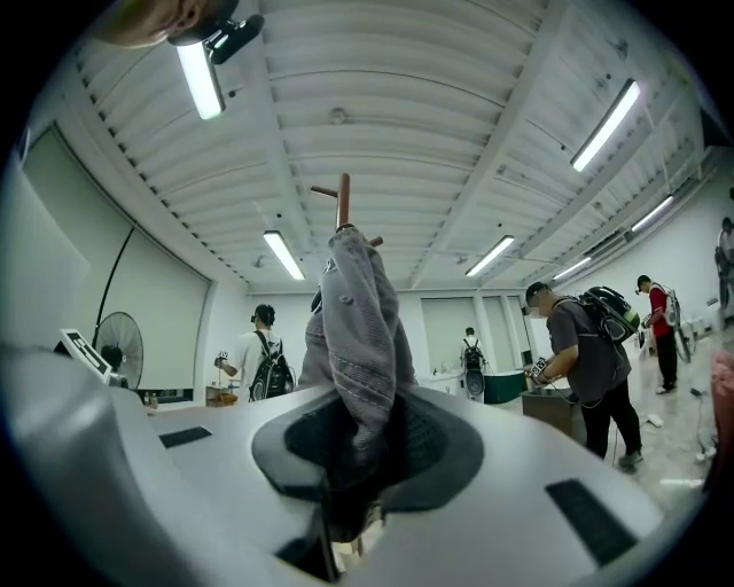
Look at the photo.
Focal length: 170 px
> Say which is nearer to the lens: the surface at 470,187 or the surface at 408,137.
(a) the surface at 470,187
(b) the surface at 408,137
b
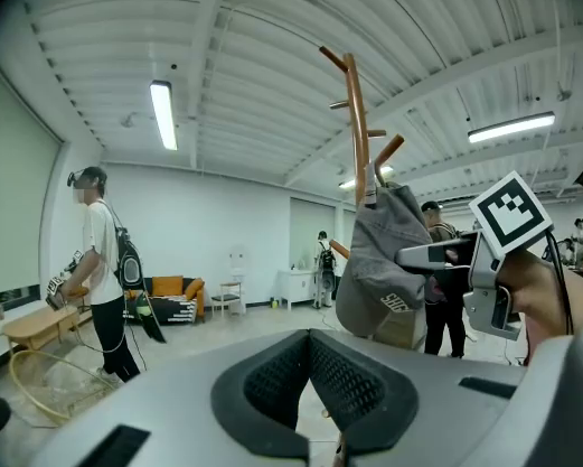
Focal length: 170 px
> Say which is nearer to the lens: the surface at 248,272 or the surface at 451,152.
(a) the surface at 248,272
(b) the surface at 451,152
b
